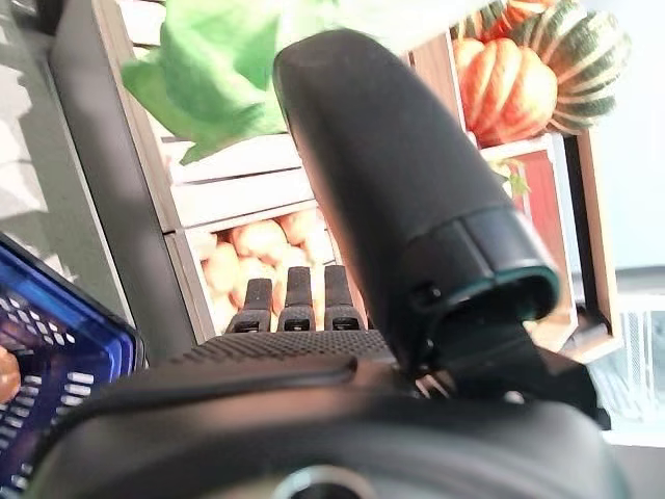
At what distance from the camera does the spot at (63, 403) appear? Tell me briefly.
It's about 45.0 cm away.

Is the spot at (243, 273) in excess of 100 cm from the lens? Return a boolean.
False

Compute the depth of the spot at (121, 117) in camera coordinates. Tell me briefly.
About 46.5 cm.

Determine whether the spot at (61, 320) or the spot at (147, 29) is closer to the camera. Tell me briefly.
Looks like the spot at (61, 320).

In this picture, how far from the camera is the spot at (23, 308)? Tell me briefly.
Approximately 41.6 cm.

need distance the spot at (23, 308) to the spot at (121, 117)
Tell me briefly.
About 29.3 cm.

